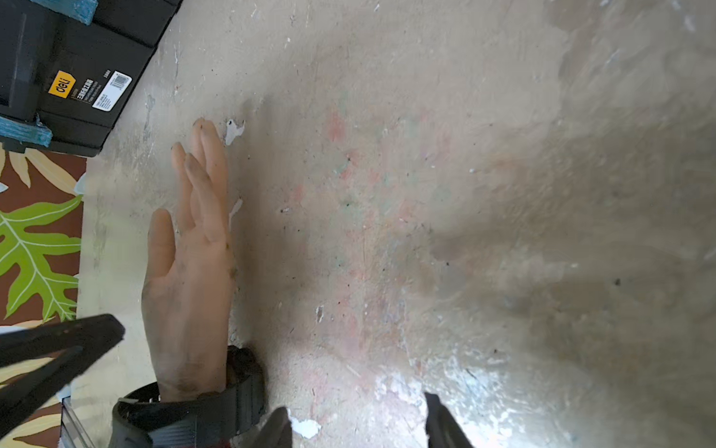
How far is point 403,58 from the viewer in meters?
0.170

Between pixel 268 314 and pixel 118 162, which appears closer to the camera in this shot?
pixel 268 314

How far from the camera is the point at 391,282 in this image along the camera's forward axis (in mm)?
162

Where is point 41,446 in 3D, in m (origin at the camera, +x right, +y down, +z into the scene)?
(-0.615, 0.403, 0.602)

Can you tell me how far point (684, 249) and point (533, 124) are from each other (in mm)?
60

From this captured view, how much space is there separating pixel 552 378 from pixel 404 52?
152mm

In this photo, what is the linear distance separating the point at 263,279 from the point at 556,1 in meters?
0.213

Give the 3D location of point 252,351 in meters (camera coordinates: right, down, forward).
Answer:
(-0.078, 0.088, 0.233)

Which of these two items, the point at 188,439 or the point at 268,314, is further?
the point at 268,314

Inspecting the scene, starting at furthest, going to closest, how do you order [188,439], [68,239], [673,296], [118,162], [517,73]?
[68,239], [118,162], [188,439], [517,73], [673,296]

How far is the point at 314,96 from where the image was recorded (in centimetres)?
21.2

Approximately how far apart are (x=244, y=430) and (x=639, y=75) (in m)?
0.248

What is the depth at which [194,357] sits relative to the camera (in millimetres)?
195

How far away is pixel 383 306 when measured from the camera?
0.538 ft

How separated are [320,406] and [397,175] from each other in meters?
0.131

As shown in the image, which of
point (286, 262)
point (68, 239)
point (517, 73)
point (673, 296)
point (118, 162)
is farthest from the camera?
point (68, 239)

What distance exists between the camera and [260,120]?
250 mm

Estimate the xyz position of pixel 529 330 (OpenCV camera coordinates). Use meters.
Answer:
(0.065, 0.038, 0.121)

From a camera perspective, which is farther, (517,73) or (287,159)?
(287,159)

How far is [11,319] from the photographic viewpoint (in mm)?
582

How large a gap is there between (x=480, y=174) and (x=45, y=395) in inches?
8.12

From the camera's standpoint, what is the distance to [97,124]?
503 mm

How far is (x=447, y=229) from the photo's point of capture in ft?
0.478
